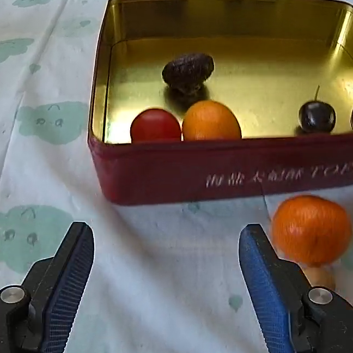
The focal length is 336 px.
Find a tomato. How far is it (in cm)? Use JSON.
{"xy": [155, 126], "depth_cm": 19.8}
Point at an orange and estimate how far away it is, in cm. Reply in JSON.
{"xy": [211, 120], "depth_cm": 19.2}
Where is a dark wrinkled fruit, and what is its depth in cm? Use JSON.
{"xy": [188, 71], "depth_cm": 23.4}
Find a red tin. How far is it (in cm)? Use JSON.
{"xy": [267, 177], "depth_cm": 17.9}
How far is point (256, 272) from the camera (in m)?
0.097
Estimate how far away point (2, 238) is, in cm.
17.4
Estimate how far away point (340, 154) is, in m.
0.169
